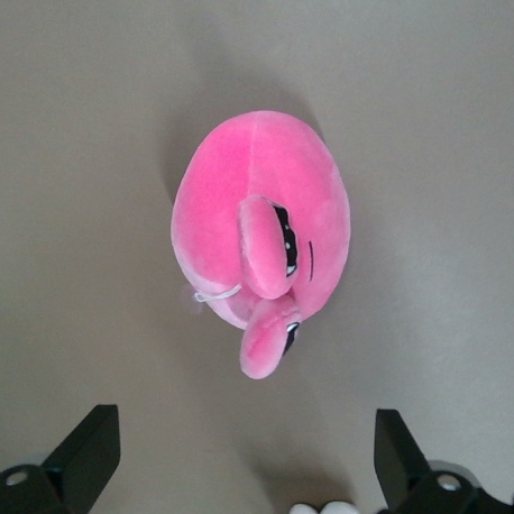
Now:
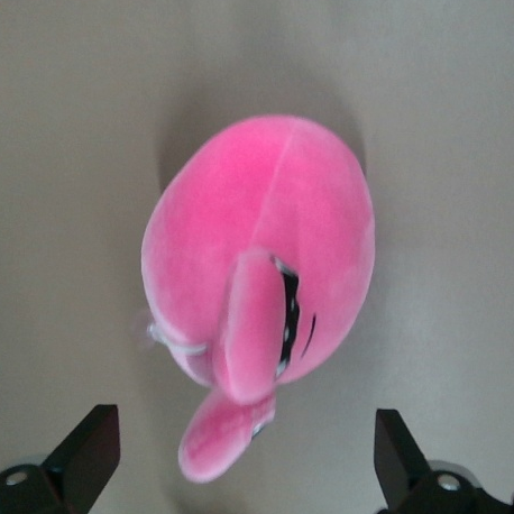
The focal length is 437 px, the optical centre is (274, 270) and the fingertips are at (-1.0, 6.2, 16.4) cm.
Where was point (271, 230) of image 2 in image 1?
[259, 188]
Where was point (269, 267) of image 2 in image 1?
[263, 202]
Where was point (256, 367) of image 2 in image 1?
[271, 264]
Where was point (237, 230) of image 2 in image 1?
[236, 196]
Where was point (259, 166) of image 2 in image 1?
[239, 149]
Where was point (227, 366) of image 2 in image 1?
[252, 268]
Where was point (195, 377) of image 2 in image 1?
[238, 321]
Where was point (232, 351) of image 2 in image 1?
[252, 256]
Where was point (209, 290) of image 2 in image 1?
[228, 242]
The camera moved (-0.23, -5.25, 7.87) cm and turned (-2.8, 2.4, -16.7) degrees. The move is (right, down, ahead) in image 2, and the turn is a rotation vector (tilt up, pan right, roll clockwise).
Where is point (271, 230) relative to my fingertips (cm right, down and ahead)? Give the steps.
Match in image 1: (259, 188)
Lens distortion: small
Corrected for the turn = (259, 188) rotated by (2.8, -2.4, 16.7) degrees = (268, 162)
Parallax in y = 162 − 230 = -68 px
Pixels from centre = 162 − 270 = -108 px
Depth = (focal length × move down − pixels from centre × move ahead) / parallax = (437 × (-5.25) − (-108) × 7.87) / (-68) = (-2294.25 − (-849.96)) / (-68) = -1444.29 / (-68) = 21.2 cm
Right of the camera = (x − centre x) × depth / focal length = (271 − 274) × 21.2 / 437 = -0.1 cm
Down from the camera = (y − centre y) × depth / focal length = (230 − 270) × 21.2 / 437 = -1.9 cm
From the fingertips = (right, down, depth) − fingertips = (-0.1, -1.9, 21.2) − (-1.0, 6.2, 16.4) = (0.9, -8.1, 4.8) cm
Would closing now pinch that exact spot? no
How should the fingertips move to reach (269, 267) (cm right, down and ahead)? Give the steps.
Match in image 1: (263, 202)
Lens distortion: small
Corrected for the turn = (263, 202) rotated by (2.8, -2.4, 16.7) degrees = (268, 177)
Parallax in y = 177 − 267 = -90 px
Pixels from centre = 177 − 270 = -93 px
Depth = (focal length × move down − pixels from centre × move ahead) / parallax = (437 × (-5.25) − (-93) × 7.87) / (-90) = (-2294.25 − (-731.91)) / (-90) = -1562.34 / (-90) = 17.4 cm
Right of the camera = (x − centre x) × depth / focal length = (269 − 274) × 17.4 / 437 = -0.2 cm
Down from the camera = (y − centre y) × depth / focal length = (267 − 270) × 17.4 / 437 = -0.1 cm
From the fingertips = (right, down, depth) − fingertips = (-0.2, -0.1, 17.4) − (-1.0, 6.2, 16.4) = (0.8, -6.3, 1.0) cm
Would closing now pinch that exact spot? no
